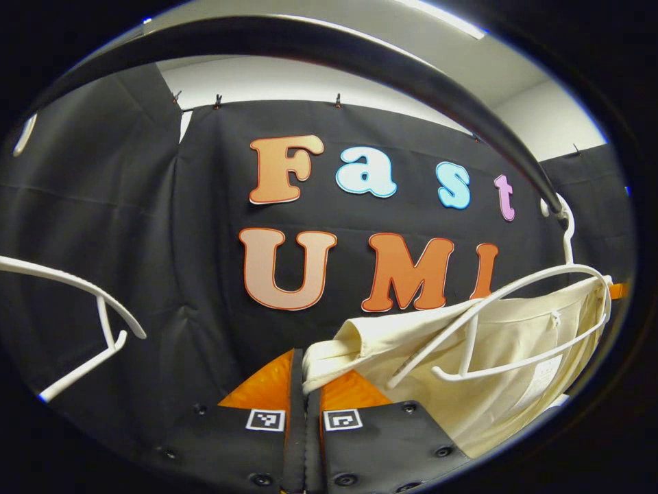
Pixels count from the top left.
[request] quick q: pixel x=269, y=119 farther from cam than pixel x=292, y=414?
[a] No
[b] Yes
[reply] [b] Yes
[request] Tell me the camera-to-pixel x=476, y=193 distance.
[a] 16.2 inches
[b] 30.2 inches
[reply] [b] 30.2 inches
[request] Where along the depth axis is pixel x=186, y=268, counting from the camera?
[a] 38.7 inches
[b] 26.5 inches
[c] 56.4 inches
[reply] [b] 26.5 inches
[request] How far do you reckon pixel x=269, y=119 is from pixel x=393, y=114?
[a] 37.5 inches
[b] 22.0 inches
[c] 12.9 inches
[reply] [b] 22.0 inches
